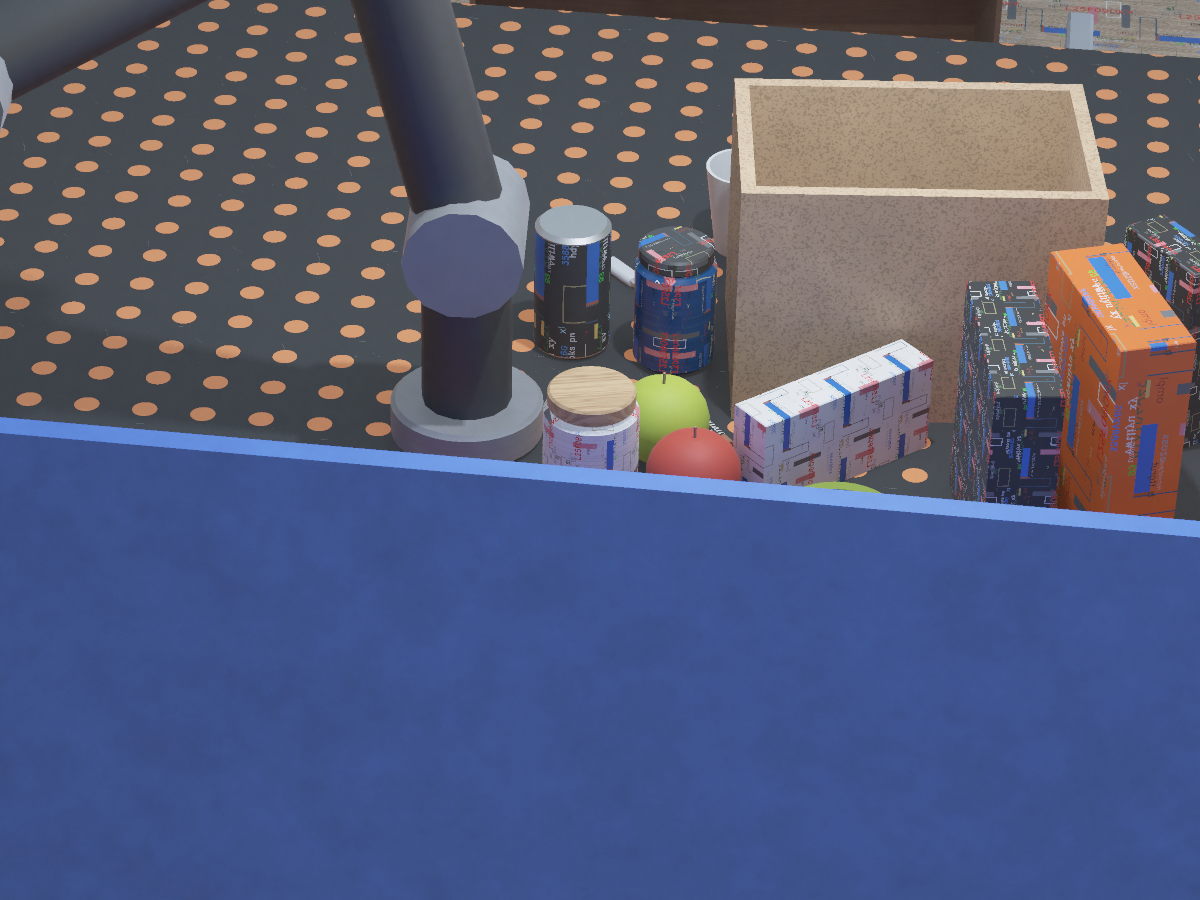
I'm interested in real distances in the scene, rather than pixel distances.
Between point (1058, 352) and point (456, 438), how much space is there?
496mm

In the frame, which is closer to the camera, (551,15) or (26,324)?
(26,324)

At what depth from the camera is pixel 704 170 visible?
3.425 m

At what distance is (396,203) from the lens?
336.2cm

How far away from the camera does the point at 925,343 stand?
3024mm

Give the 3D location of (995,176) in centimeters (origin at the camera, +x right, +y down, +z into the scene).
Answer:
(34.5, -23.8, 315.0)

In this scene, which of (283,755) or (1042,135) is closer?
(283,755)

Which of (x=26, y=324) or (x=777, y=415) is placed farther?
(x=26, y=324)

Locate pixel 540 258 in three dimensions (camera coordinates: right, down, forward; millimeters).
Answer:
(-51, -164, 3096)

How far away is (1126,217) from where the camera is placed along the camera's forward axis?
3365 mm

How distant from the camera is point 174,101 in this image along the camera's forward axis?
11.551 feet

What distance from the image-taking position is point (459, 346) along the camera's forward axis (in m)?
2.955

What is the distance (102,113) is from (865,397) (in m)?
0.928

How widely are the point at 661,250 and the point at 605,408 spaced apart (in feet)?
0.795

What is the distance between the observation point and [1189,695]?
256.9 centimetres

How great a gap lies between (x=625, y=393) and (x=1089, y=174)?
43.2 centimetres

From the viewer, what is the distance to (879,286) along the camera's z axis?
9.821 feet
